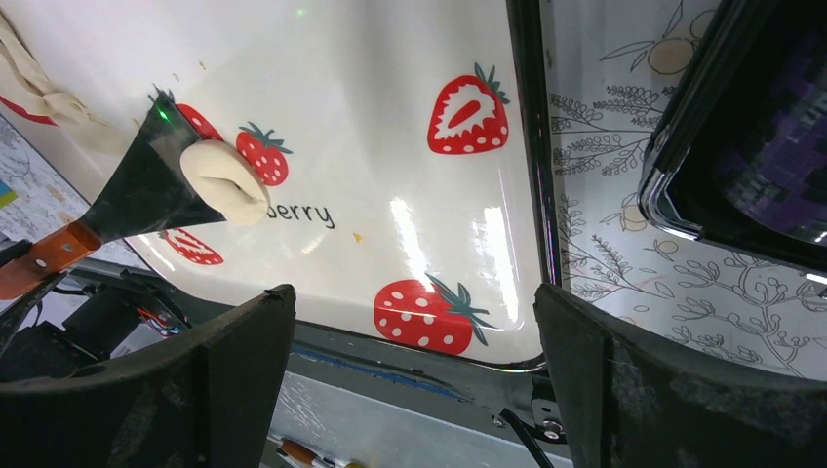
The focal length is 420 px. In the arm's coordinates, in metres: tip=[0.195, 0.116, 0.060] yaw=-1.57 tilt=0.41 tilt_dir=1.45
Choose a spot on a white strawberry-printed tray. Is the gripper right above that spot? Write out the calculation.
White strawberry-printed tray: at (354, 92)
Going straight down, the gripper lands at: (467, 193)
Gap right in the picture ≈ -0.051 m
Gap up in the picture ≈ 0.037 m
Picture right, in the arm's axes = (cos(yaw), sin(yaw)) = (cos(-1.57), sin(-1.57)) = (0.001, -1.000)
Picture up, in the arm's axes = (-sin(yaw), cos(yaw)) = (1.000, 0.001)
Move = gap right × picture right + gap up × picture up = -0.051 × (0.001, -1.000) + 0.037 × (1.000, 0.001) = (0.037, 0.051) m
Goal = tip + move = (0.195, 0.116) + (0.037, 0.051) = (0.232, 0.167) m
Distance to move = √(0.037² + 0.051²) = 0.063 m
Lined up (within 0.02 m)? 0.063 ≥ 0.02, so no
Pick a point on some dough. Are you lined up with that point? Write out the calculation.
Dough: at (219, 175)
Going straight down, the gripper lands at: (467, 193)
Gap right in the picture ≈ -0.144 m
Gap up in the picture ≈ -0.028 m (measured in the arm's xy plane; from this camera angle, the point appears above the landing spot)
Picture right, in the arm's axes = (cos(yaw), sin(yaw)) = (cos(-1.57), sin(-1.57)) = (0.001, -1.000)
Picture up, in the arm's axes = (-sin(yaw), cos(yaw)) = (1.000, 0.001)
Move = gap right × picture right + gap up × picture up = -0.144 × (0.001, -1.000) + (-0.028) × (1.000, 0.001) = (-0.028, 0.144) m
Goal = tip + move = (0.195, 0.116) + (-0.028, 0.144) = (0.167, 0.260) m
Distance to move = √((-0.028)² + 0.144²) = 0.147 m
Lined up (within 0.02 m)? 0.147 ≥ 0.02, so no
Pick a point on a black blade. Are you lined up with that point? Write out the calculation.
Black blade: at (147, 202)
Going straight down, the gripper lands at: (467, 193)
Gap right in the picture ≈ -0.214 m
Gap up in the picture ≈ -0.065 m
Picture right, in the arm's axes = (cos(yaw), sin(yaw)) = (cos(-1.57), sin(-1.57)) = (0.001, -1.000)
Picture up, in the arm's axes = (-sin(yaw), cos(yaw)) = (1.000, 0.001)
Move = gap right × picture right + gap up × picture up = -0.214 × (0.001, -1.000) + (-0.065) × (1.000, 0.001) = (-0.065, 0.214) m
Goal = tip + move = (0.195, 0.116) + (-0.065, 0.214) = (0.130, 0.330) m
Distance to move = √((-0.065)² + 0.214²) = 0.224 m
Lined up (within 0.02 m)? 0.224 ≥ 0.02, so no
